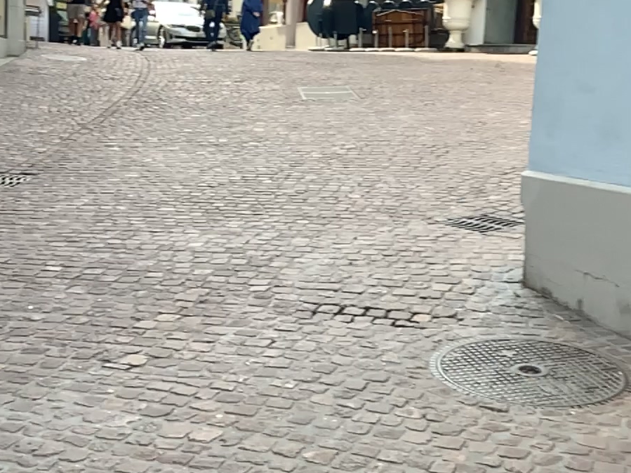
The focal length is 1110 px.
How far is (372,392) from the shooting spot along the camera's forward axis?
389cm

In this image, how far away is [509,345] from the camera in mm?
4447

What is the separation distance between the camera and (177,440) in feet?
11.5

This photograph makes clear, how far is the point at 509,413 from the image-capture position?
372 centimetres

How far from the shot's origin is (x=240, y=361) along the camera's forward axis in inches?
166

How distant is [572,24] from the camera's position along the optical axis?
479 centimetres
